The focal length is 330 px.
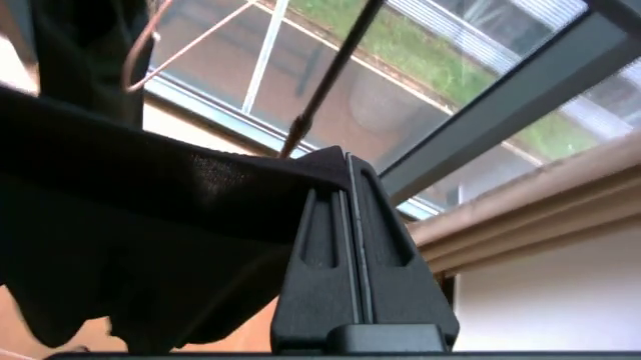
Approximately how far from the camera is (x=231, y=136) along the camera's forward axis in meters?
1.387

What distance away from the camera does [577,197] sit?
33.61 inches

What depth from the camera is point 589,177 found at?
815 millimetres

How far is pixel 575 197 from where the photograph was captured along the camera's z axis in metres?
0.859

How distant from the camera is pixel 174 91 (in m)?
1.310

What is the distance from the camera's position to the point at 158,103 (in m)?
1.306
